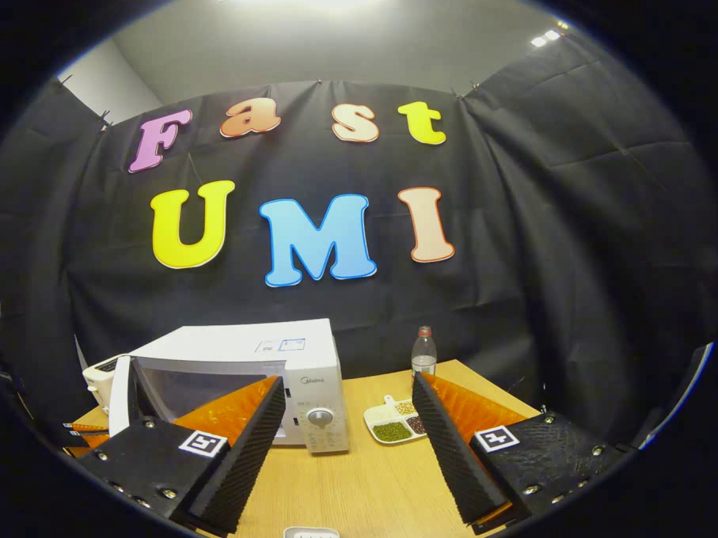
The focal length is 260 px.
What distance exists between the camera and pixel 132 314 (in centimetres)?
59.9

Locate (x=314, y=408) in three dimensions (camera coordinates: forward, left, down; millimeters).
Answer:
(336, 67, 248)

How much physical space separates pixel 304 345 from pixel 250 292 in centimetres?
37.0

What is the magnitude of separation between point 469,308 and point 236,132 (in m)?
1.11

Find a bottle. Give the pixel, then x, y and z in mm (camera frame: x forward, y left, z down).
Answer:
(423, 353), at (559, -155, 226)

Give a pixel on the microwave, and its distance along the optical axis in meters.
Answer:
[247, 348], 0.409 meters

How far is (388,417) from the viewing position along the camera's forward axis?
1.509 ft

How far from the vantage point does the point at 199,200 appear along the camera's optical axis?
0.68 m

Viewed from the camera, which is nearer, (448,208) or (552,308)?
(552,308)

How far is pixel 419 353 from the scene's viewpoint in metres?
0.56

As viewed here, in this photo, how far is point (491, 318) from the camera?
2.624ft

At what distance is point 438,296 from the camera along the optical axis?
81.4cm

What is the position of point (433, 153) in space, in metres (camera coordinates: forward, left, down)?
(0.874, -0.298, -0.513)

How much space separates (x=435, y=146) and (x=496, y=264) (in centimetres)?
57.1

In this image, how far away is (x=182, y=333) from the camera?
0.49m

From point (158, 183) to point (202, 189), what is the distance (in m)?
0.20

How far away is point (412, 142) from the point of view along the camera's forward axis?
0.86m

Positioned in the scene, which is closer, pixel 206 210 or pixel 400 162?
pixel 206 210
